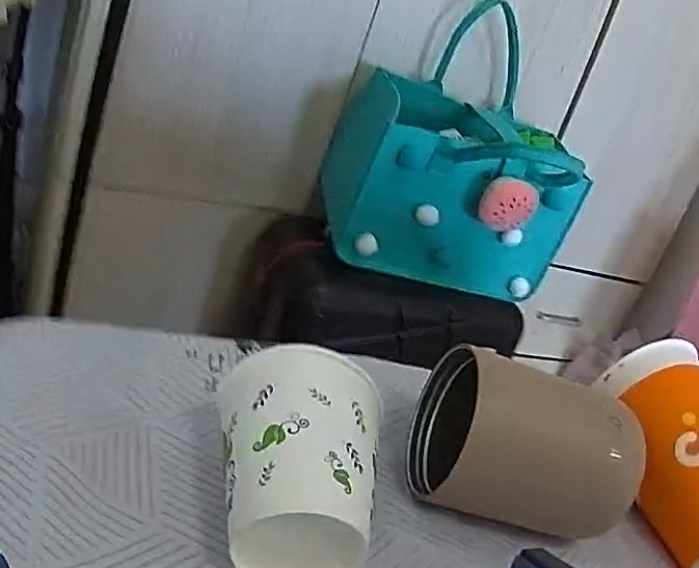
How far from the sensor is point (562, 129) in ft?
3.82

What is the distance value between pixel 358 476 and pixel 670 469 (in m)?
0.21

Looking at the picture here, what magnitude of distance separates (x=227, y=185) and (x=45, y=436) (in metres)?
0.75

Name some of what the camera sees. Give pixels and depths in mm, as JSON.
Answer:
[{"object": "orange cup", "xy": [695, 456], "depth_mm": 393}, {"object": "white patterned tablecloth", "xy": [118, 503], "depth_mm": 295}, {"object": "teal bag", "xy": [451, 212], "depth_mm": 922}, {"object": "tan cup", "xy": [529, 456], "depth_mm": 334}]

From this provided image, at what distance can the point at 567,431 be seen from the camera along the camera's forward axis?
34.2cm

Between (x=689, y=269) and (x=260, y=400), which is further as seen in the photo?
(x=689, y=269)

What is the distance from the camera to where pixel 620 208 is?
129.4cm

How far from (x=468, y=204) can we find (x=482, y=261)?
0.313 ft

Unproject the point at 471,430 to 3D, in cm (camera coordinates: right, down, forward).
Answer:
(5.3, 6.2, 32.7)

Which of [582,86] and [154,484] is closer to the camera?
[154,484]

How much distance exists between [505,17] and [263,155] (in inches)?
15.13

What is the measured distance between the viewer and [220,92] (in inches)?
37.90

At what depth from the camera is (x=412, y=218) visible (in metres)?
0.92

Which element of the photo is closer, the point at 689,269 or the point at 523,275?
the point at 523,275

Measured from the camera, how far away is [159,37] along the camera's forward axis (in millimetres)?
899

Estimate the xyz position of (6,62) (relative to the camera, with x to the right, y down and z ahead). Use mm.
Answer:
(-523, -360, 1096)

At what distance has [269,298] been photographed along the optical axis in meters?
0.96

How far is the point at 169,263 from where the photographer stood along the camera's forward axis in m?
1.07
